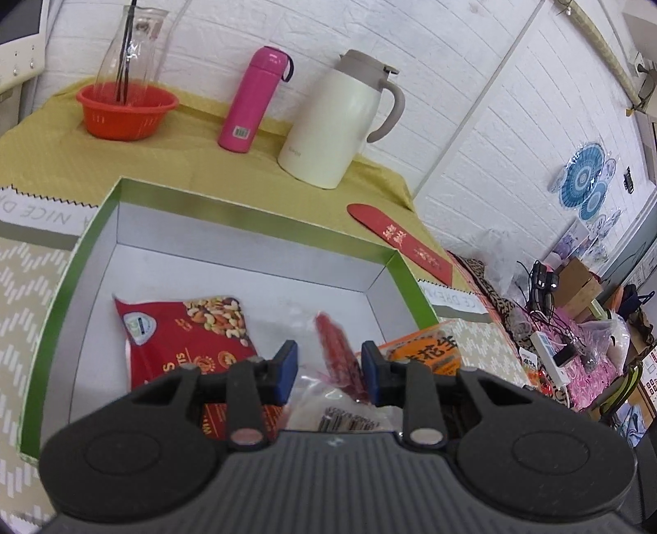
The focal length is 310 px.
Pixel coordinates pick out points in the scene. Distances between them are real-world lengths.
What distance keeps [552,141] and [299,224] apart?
94.1 cm

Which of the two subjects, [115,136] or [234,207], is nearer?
[234,207]

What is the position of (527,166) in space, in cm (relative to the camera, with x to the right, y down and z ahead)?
(59.3, -33.7, 78.8)

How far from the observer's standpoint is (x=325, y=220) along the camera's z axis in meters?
0.461

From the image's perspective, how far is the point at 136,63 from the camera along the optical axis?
29.6cm

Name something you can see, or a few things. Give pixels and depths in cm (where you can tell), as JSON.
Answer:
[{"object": "orange snack pack", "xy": [427, 349]}, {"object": "white jug", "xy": [338, 123], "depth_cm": 47.8}, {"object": "glass carafe", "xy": [131, 68]}, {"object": "red envelope", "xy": [402, 242]}, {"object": "pink bottle", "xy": [252, 98], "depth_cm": 44.1}, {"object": "green box", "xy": [254, 211], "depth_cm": 24.4}]

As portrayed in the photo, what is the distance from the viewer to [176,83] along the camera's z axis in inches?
16.98

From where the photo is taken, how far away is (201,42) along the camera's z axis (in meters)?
0.392

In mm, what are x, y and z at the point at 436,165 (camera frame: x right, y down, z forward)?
(248, -275, 719)

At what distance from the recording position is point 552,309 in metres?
0.981

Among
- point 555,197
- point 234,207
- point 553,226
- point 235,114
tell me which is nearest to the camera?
point 234,207

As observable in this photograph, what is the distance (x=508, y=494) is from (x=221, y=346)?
0.195m

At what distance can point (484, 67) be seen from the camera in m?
0.547

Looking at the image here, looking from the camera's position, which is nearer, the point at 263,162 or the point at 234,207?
the point at 234,207

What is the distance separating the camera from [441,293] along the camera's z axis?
45.8 cm

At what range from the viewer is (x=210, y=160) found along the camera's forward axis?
43.1 centimetres

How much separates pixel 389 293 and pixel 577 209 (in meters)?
1.238

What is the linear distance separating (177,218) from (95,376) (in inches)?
5.56
